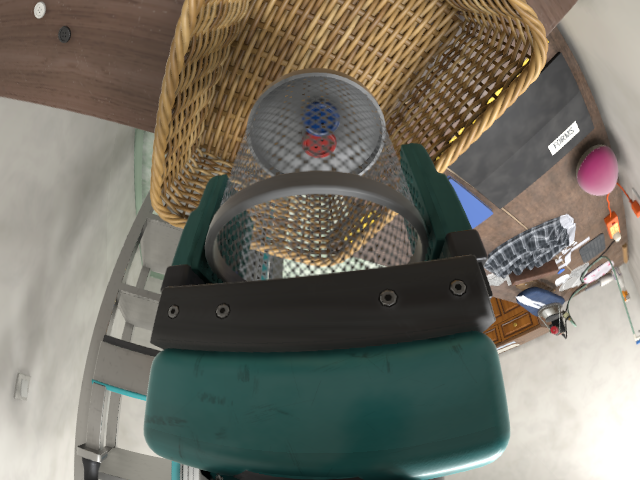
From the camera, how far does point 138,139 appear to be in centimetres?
112.3

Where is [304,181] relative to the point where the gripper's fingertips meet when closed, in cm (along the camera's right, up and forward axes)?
(-0.3, -1.1, -6.2)

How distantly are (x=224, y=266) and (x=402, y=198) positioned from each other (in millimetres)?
73

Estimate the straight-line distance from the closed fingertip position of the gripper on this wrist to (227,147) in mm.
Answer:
212

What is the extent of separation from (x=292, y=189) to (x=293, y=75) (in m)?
0.088

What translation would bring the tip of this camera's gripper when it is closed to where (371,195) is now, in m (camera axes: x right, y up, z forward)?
(0.014, -0.014, -0.061)

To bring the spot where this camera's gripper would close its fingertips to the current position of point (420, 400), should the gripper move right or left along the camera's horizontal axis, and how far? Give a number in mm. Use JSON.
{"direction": "right", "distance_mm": 22}

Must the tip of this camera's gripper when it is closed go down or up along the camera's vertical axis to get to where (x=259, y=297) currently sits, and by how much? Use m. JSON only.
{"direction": "down", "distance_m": 0.040}

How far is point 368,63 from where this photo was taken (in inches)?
8.63

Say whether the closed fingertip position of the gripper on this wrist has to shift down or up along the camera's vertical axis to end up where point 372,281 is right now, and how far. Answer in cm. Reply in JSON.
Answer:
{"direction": "down", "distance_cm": 3.6}

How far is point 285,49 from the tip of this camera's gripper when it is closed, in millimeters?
171

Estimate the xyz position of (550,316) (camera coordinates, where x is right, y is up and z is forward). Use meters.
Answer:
(1.058, -0.351, 0.896)

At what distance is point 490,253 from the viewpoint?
0.719 meters

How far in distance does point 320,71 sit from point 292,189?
0.090m

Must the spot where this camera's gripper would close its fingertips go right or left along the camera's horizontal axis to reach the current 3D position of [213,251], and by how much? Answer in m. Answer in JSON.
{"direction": "left", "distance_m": 0.036}

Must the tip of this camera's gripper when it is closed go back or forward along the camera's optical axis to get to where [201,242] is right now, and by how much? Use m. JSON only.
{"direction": "back", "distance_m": 0.033}

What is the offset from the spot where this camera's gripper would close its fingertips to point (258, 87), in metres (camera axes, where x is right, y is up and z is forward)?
(-0.060, 0.126, 0.107)

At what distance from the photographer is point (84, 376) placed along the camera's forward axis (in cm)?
42.8

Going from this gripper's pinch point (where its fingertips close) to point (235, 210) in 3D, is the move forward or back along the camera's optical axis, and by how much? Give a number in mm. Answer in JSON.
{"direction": "back", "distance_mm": 57}

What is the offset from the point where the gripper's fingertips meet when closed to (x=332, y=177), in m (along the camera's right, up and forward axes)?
(0.004, -0.009, -0.061)
